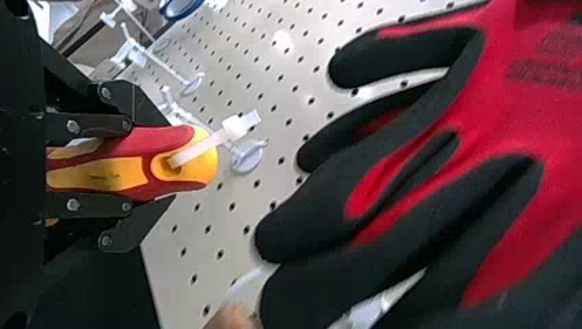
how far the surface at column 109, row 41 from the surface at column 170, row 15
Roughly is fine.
About 24 inches.
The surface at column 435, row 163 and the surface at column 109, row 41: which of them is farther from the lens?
My answer is the surface at column 109, row 41.
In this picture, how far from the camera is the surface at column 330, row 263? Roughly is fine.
3 inches.
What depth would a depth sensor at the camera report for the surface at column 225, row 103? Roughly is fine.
The camera is 13 inches from the surface at column 225, row 103.
